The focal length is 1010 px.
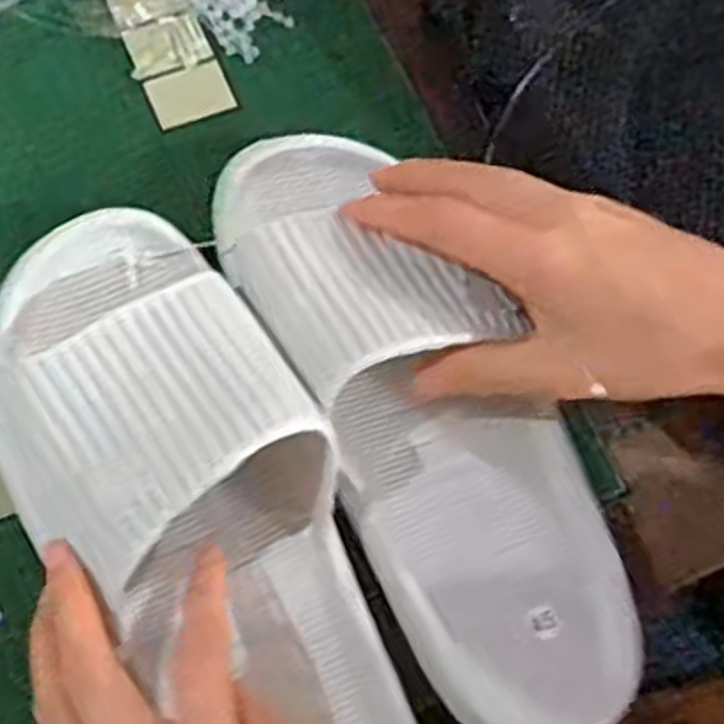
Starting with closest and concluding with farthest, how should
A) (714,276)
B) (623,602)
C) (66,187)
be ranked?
1. (714,276)
2. (623,602)
3. (66,187)

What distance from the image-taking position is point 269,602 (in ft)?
1.288

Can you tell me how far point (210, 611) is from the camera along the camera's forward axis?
364mm

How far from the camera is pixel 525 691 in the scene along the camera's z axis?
0.399 m

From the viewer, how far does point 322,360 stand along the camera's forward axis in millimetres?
384

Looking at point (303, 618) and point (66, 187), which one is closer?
point (303, 618)

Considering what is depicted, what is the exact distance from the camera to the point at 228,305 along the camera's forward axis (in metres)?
0.399

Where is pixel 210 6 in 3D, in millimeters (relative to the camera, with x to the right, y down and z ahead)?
(-74, -175, 492)

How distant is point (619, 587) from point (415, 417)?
4.07 inches

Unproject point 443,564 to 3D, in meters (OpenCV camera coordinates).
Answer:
(0.032, 0.082, 0.414)

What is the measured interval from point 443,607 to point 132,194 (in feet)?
0.763

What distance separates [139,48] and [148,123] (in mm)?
40

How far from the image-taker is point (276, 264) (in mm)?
408

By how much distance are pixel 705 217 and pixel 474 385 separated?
0.768 ft

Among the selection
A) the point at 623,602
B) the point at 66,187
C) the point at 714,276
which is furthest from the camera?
the point at 66,187

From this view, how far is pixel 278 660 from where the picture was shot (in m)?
0.386

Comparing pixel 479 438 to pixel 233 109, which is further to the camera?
pixel 233 109

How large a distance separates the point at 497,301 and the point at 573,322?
3.9cm

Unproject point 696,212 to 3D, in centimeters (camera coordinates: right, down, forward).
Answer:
(17.7, -8.0, 56.5)

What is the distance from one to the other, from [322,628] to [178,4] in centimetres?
30.6

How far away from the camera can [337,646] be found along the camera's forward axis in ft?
1.285

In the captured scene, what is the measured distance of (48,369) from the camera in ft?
1.253

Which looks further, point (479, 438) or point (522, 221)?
point (479, 438)
